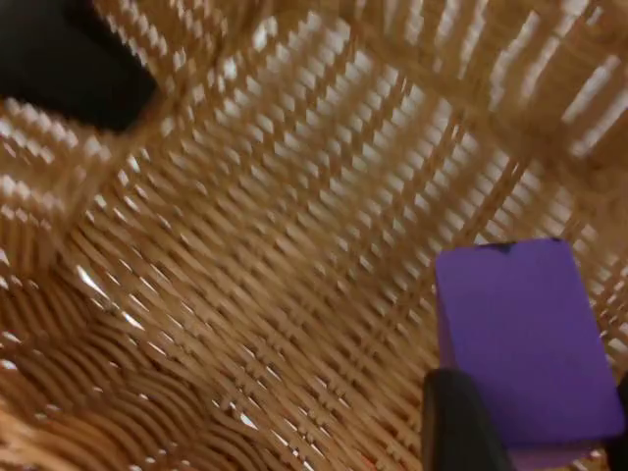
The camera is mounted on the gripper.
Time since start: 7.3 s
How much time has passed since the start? 7.3 s
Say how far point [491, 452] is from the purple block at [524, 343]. around 4.6 cm
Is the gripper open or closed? open, with its fingers apart
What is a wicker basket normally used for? holding or carrying things
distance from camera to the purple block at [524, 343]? around 12.5 cm
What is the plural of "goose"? geese
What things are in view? woven basket, purple block, black gripper parts
